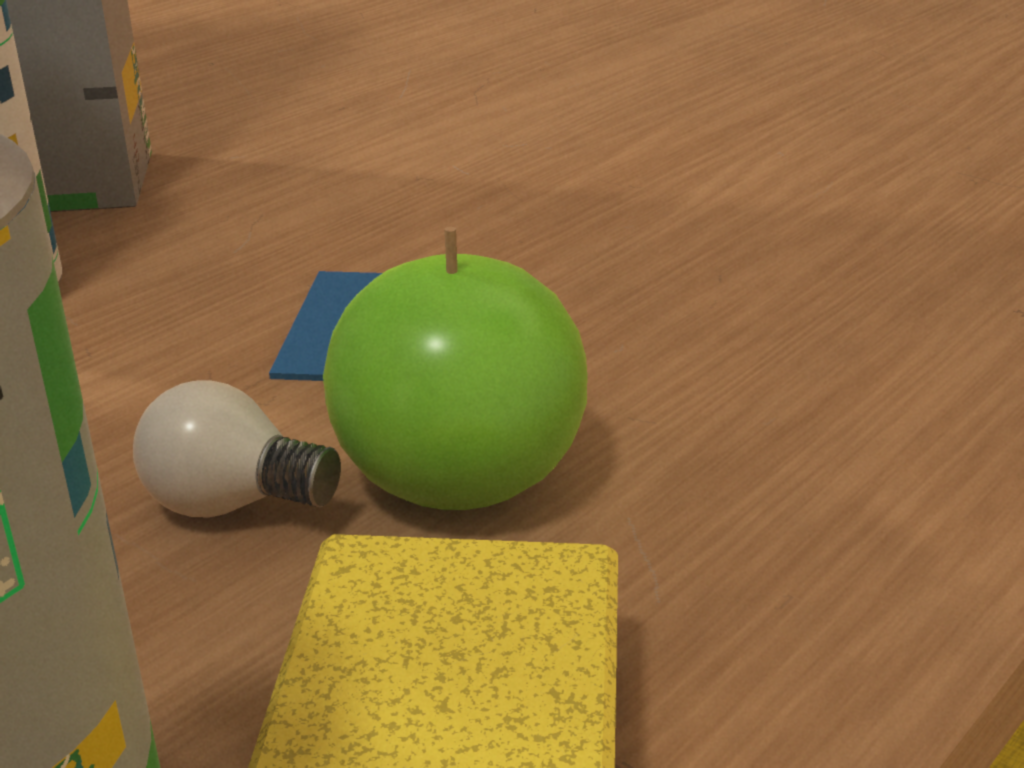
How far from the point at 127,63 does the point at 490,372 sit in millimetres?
258

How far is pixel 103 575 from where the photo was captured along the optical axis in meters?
0.164

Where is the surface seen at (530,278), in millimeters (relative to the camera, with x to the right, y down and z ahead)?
(4, -24, 298)

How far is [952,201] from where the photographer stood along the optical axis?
1.509 feet

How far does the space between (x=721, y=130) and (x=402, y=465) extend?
0.287 meters

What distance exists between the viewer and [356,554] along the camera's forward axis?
253 mm

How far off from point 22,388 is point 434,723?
0.100 meters

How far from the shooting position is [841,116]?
1.755ft

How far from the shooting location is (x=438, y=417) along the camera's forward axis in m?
0.277

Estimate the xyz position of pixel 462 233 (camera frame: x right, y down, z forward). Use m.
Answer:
(-0.017, -0.050, 0.442)

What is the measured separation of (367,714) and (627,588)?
0.275 feet

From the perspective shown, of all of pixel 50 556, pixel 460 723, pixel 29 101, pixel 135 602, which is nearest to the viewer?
pixel 50 556

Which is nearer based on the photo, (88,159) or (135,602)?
(135,602)

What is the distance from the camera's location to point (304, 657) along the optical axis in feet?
0.750

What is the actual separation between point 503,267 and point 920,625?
0.384 feet

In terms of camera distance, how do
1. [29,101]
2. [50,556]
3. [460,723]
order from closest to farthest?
[50,556]
[460,723]
[29,101]

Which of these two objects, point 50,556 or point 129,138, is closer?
point 50,556

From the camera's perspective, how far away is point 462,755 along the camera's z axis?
209mm

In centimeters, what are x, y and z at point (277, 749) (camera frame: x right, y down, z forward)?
(-3.7, 5.8, 21.0)

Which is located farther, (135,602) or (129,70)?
(129,70)

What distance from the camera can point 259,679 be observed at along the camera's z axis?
262 mm

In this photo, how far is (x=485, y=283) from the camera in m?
0.288

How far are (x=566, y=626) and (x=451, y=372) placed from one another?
0.065m
